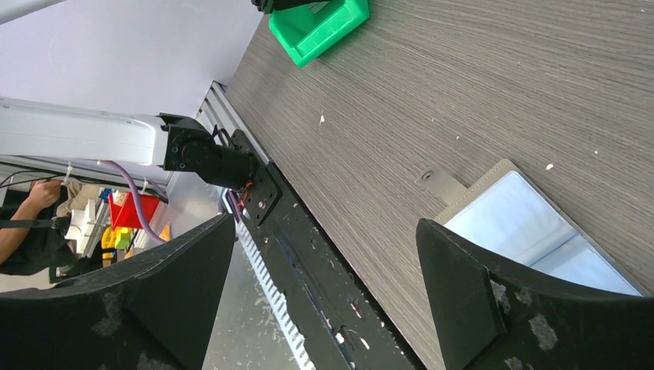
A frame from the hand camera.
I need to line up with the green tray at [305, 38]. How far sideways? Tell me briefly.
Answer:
I'd say 29 mm to the left.
